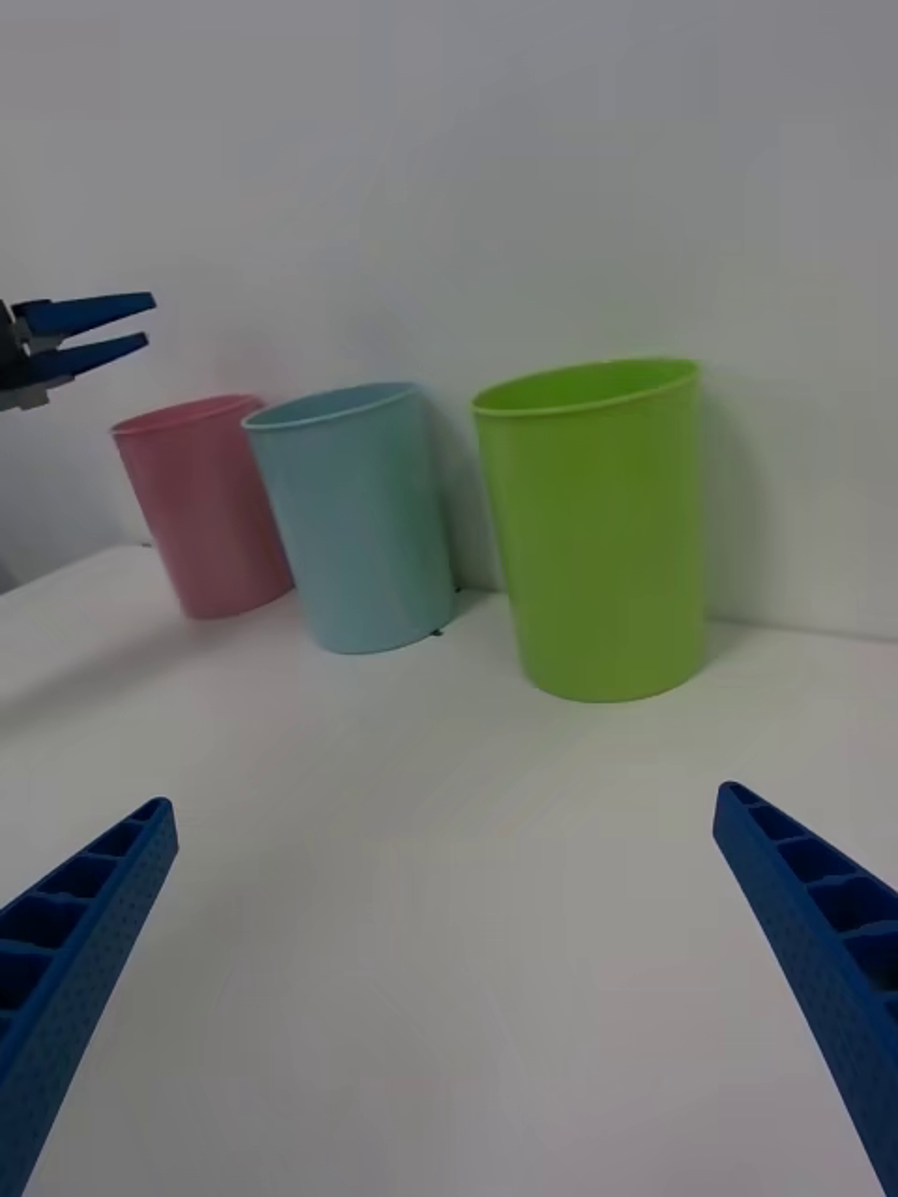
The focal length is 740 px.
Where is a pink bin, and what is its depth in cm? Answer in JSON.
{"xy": [197, 483], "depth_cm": 73.3}
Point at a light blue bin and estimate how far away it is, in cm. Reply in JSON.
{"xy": [354, 496], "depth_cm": 59.7}
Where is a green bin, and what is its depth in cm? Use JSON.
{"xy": [593, 500], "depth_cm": 45.5}
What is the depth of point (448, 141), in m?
0.532
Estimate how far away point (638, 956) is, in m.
0.357
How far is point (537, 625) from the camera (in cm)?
53.2
